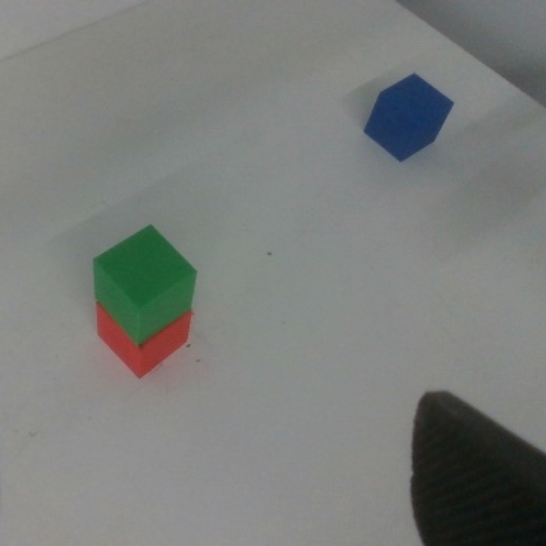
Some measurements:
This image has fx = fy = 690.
the green cube at column 144, row 275 aperture needed: 64 mm
the blue cube at column 411, row 108 width across: 67 mm
straight-line distance the blue cube at column 411, row 108 to the green cube at column 144, row 275: 337 mm
